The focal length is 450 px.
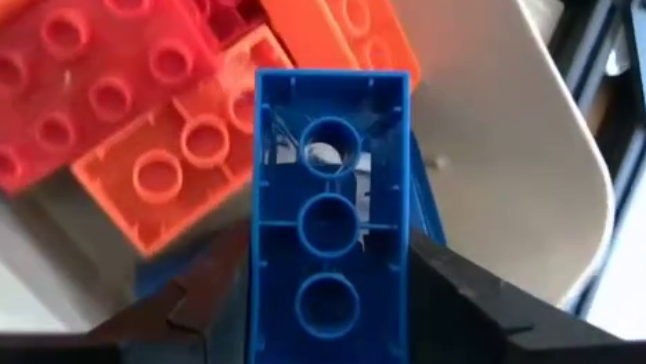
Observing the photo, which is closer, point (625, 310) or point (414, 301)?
point (414, 301)

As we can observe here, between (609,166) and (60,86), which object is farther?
(609,166)

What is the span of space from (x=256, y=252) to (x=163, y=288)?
0.03 m

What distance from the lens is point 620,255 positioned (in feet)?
0.88

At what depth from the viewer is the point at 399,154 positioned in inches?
3.82

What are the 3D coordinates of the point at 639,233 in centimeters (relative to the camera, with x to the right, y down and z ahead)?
(18.1, 2.9, 27.8)

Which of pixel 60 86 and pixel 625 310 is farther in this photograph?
pixel 625 310

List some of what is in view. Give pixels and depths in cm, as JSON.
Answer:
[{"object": "long blue block", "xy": [328, 247], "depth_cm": 9.5}]

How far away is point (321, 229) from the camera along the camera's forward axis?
0.10 metres

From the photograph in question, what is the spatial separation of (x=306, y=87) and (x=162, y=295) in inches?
2.05

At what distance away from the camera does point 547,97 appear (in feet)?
0.49

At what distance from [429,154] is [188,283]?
0.14 metres

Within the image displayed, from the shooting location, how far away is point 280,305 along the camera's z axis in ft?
0.31

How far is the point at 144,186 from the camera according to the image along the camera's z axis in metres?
0.12

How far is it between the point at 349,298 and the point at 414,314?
13mm

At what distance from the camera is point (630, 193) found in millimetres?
248

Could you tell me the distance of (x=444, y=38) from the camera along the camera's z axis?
0.515 ft

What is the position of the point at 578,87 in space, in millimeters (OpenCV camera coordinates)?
(122, -45, 227)
